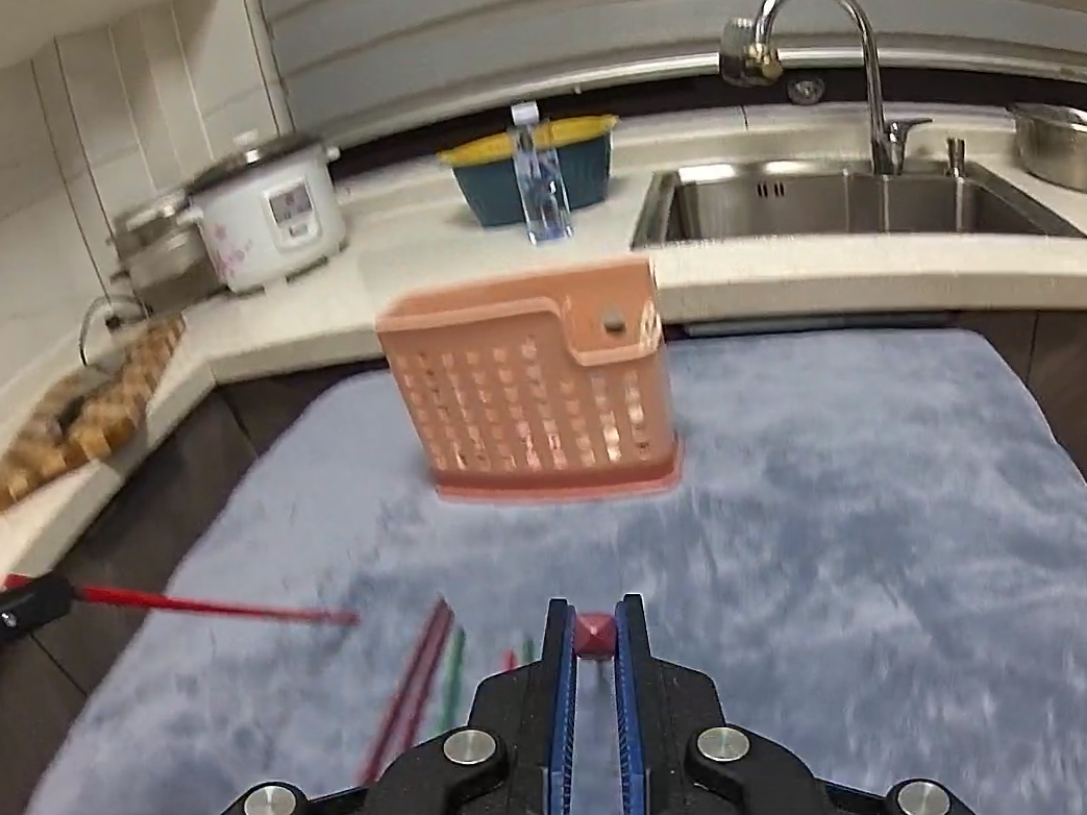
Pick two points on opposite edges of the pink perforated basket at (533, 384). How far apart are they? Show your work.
Actual size ≈ 15.6 cm
Edge pixels: (511, 277), (545, 499)
Size in the image = √((545 − 511)² + (499 − 277)²) = 225 px
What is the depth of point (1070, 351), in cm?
57.1
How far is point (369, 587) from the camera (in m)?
0.407
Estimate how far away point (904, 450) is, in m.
0.405
